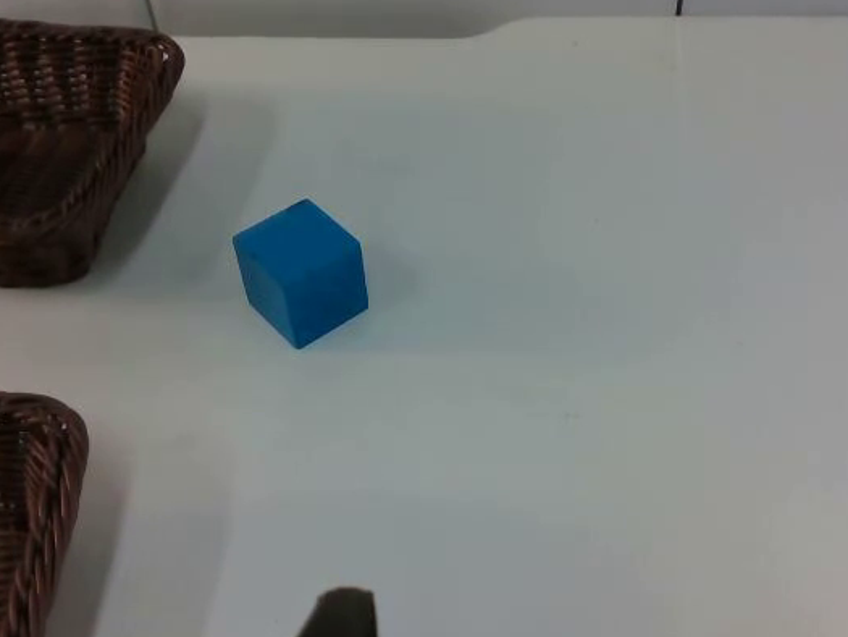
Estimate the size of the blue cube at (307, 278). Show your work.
Actual size ≈ 6.8 cm
Edge pixels: (271, 215), (335, 327)
Apparent size = sqrt((335 - 271)^2 + (327 - 215)^2) = 129 px
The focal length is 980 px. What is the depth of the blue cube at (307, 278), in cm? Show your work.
Depth = focal length * actual size / apparent size = 980 * 6.8 / 129 = 51.7 cm
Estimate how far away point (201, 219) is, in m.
0.602
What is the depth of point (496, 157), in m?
0.625
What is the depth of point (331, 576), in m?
0.437
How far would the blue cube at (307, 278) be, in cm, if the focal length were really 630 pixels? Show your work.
Depth = focal length * actual size / apparent size = 630 * 6.8 / 129 = 33.2 cm
